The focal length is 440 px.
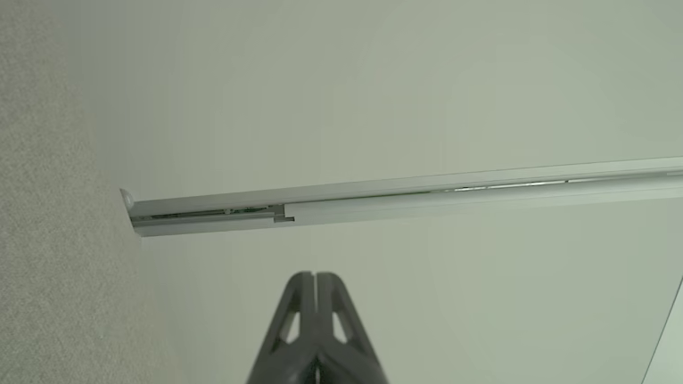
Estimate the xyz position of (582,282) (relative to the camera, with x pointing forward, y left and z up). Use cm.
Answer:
(86.4, -48.4, -18.1)

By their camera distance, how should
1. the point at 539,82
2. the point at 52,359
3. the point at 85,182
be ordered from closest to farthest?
the point at 52,359 < the point at 85,182 < the point at 539,82

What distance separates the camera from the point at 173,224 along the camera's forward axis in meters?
0.728

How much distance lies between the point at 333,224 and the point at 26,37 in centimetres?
54.1

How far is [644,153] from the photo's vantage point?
31.14 inches

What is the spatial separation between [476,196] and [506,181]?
0.192ft

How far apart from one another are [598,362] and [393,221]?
2.037 ft

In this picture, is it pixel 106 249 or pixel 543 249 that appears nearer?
pixel 106 249

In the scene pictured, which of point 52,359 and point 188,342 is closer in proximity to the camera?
point 52,359

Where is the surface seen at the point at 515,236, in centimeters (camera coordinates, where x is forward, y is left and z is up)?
(80.8, -32.2, -8.3)

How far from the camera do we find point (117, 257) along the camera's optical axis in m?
0.351

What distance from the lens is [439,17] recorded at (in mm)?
661

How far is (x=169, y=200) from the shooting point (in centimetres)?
71.3

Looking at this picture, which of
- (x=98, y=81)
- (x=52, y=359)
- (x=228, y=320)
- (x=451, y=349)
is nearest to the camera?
(x=52, y=359)

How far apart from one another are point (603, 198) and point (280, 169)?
0.578 metres

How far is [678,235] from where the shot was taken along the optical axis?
0.849 meters

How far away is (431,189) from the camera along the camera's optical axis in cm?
76.8

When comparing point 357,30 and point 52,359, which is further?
point 357,30

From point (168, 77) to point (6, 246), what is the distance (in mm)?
477

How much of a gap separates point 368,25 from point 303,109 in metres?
0.149

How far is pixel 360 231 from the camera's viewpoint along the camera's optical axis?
0.767 metres

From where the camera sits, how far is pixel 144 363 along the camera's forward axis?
0.359 meters

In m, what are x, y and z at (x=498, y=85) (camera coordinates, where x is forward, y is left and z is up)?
(0.712, -0.245, 0.163)
